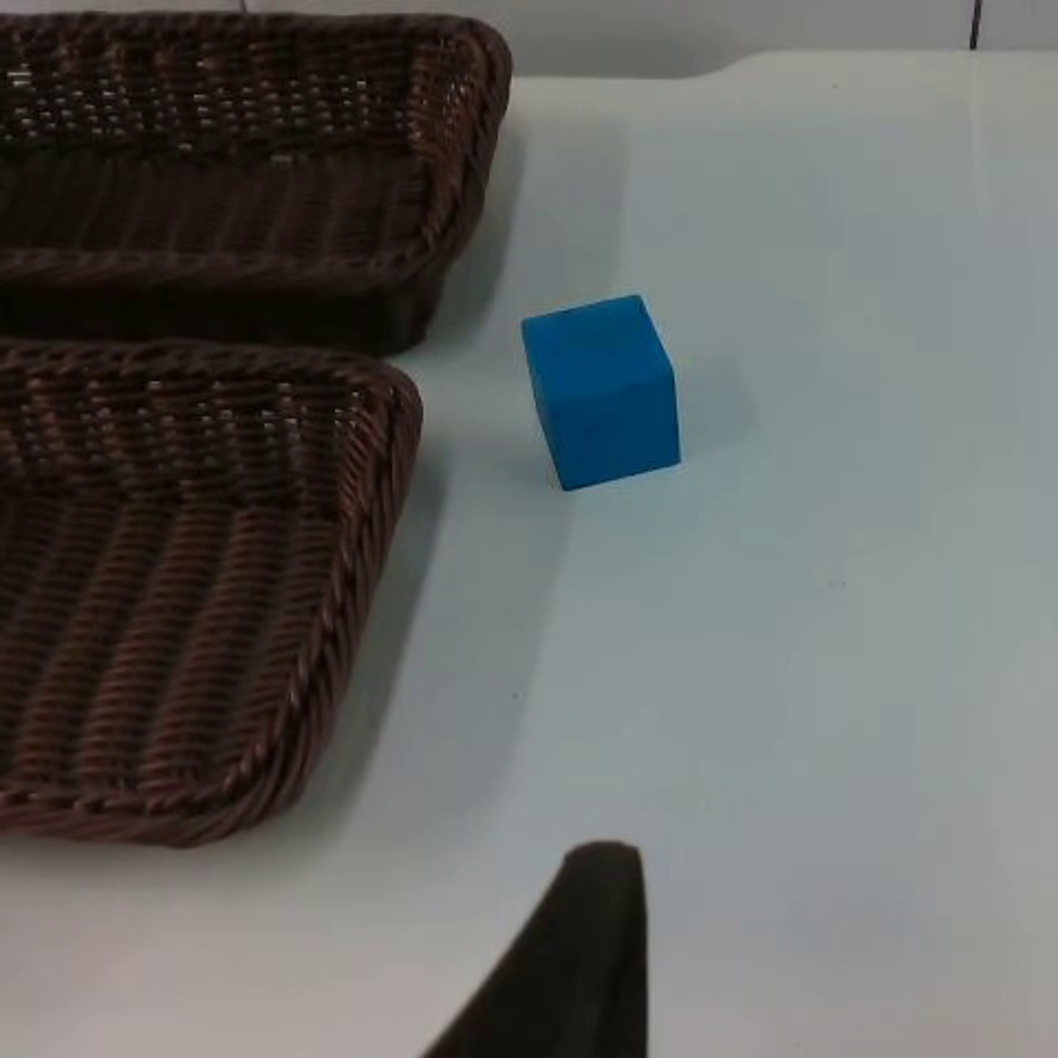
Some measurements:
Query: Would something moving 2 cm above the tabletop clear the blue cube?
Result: nope
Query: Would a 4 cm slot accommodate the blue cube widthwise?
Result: nope
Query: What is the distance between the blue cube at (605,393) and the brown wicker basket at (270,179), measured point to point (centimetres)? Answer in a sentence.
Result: The brown wicker basket at (270,179) lies at a distance from the blue cube at (605,393) of about 25.2 cm.
